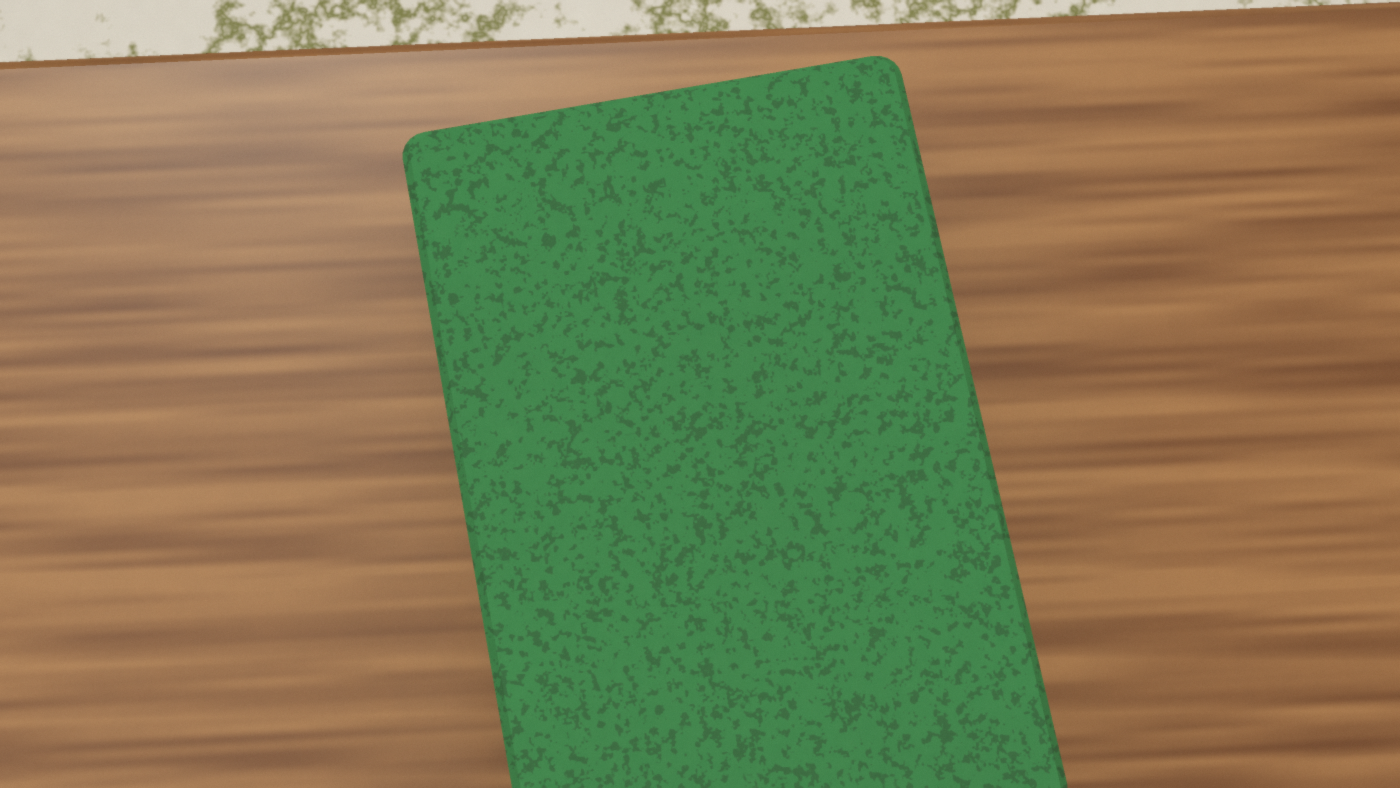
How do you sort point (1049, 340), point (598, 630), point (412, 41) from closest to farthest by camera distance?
point (598, 630), point (1049, 340), point (412, 41)

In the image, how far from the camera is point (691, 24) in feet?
4.29

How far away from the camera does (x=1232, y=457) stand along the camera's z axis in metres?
0.35

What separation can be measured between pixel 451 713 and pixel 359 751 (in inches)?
0.48

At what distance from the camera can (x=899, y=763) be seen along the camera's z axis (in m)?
0.32

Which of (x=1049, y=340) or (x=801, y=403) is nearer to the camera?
(x=801, y=403)

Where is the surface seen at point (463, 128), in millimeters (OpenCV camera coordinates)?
(-29, -33, 341)

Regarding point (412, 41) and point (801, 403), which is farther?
point (412, 41)

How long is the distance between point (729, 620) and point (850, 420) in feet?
0.09

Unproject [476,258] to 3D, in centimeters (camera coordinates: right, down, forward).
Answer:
(-2.7, -1.6, 33.6)

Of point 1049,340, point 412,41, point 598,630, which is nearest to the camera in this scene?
point 598,630

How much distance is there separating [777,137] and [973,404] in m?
0.04

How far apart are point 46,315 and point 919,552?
118 mm

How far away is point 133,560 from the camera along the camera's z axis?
0.35 metres

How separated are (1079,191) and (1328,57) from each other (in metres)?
0.04

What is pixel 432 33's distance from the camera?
1.30 m

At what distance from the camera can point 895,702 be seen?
0.32 meters

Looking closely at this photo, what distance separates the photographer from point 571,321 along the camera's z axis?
1.094 feet

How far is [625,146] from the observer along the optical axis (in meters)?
0.34

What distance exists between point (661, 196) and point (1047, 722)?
7.9 cm

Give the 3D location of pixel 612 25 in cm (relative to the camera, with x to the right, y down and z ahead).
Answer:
(-4.1, -17.3, 130.5)

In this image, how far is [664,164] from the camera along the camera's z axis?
1.114ft
